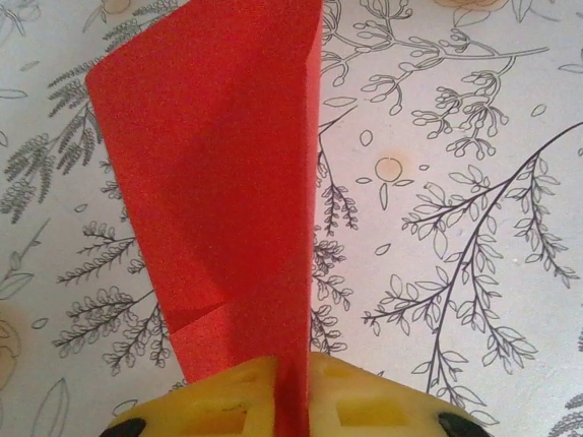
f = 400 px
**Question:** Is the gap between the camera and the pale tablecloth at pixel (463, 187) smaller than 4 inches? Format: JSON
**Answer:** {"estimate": false}

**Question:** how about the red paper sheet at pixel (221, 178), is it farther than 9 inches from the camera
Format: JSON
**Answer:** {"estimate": false}

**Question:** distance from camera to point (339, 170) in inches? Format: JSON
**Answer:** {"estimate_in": 5.2}

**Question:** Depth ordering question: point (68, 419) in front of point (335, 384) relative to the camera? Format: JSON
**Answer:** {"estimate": false}

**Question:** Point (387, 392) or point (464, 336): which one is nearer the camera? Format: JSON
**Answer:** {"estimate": "point (387, 392)"}

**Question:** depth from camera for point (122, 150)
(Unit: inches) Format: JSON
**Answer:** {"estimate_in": 5.4}

